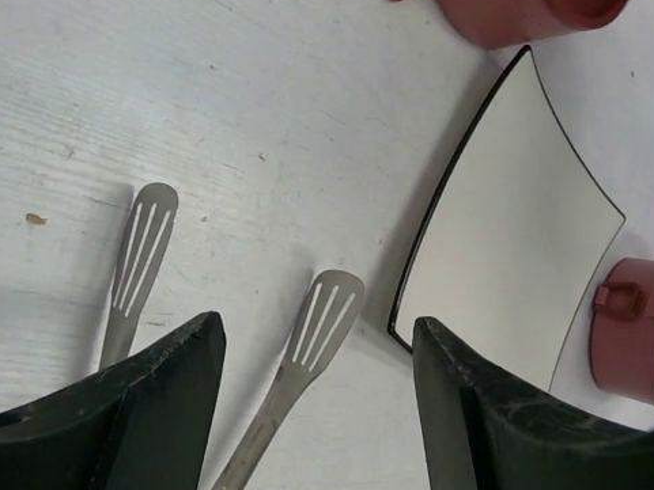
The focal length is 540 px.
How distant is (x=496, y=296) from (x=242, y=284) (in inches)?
8.25

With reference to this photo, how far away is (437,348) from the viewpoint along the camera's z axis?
11.4 centimetres

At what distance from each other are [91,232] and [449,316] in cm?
23.1

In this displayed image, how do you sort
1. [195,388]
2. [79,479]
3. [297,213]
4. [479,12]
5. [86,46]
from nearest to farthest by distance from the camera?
[79,479] < [195,388] < [86,46] < [297,213] < [479,12]

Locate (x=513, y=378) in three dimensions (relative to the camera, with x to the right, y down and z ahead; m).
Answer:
(0.034, 0.024, 0.095)

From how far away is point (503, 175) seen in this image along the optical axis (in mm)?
378

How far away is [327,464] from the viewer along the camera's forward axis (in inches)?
12.40

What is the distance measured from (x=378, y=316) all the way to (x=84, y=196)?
0.183 metres

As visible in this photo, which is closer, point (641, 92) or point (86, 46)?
point (86, 46)

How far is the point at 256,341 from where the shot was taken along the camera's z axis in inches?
10.89

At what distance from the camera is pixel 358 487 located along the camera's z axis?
1.095 ft

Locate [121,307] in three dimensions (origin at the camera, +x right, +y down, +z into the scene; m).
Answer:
(-0.089, 0.027, 0.230)

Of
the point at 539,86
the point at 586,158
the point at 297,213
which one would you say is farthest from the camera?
the point at 586,158

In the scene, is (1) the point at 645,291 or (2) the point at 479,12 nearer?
(2) the point at 479,12

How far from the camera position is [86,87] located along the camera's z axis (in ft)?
0.708

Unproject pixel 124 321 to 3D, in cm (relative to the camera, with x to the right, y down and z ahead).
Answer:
(-8.8, 3.3, 23.1)

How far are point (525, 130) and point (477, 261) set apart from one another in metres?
0.099

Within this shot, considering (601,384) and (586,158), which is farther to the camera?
(601,384)

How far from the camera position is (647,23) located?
0.521 metres

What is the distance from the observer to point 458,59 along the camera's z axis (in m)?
0.353

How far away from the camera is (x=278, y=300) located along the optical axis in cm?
28.2

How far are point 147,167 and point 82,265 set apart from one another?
0.163ft

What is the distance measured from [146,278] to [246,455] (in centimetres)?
10.8
